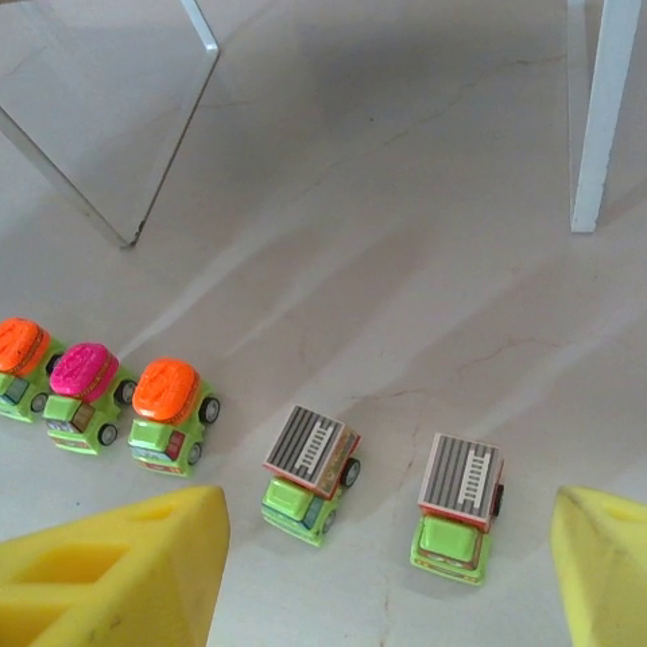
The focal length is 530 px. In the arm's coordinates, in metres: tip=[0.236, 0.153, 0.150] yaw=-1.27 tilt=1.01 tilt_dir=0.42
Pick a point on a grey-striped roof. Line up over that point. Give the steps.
Grey-striped roof: at (458, 484)
Where the gripper would land: (452, 576)
Error right in the picture ≈ 0.006 m
Error up in the picture ≈ 0.029 m
Picture right, in the arm's axes = (cos(yaw), sin(yaw)) = (cos(-1.27), sin(-1.27)) = (0.296, -0.955)
Picture up, in the arm's axes = (-sin(yaw), cos(yaw)) = (0.955, 0.296)
Move = error right · picture right + error up · picture up = 0.006 · (0.296, -0.955) + 0.029 · (0.955, 0.296) = (0.029, 0.003) m
Target = tip + move = (0.236, 0.153) + (0.029, 0.003) = (0.265, 0.156) m
Distance to move = √(0.029² + 0.003²) = 0.029 m
Lined up before the move (within 0.02 m)? 0.029 ≥ 0.02, so no
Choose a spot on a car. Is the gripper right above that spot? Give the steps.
Car: at (22, 353)
Where the gripper would land: (452, 576)
Error right in the picture ≈ -0.217 m
Error up in the picture ≈ 0.106 m
Picture right, in the arm's axes = (cos(yaw), sin(yaw)) = (cos(-1.27), sin(-1.27)) = (0.296, -0.955)
Picture up, in the arm's axes = (-sin(yaw), cos(yaw)) = (0.955, 0.296)
Move = error right · picture right + error up · picture up = -0.217 · (0.296, -0.955) + 0.106 · (0.955, 0.296) = (0.037, 0.239) m
Target = tip + move = (0.236, 0.153) + (0.037, 0.239) = (0.273, 0.392) m
Distance to move = √(0.037² + 0.239²) = 0.242 m
Lined up (within 0.02 m)? 0.242 ≥ 0.02, so no
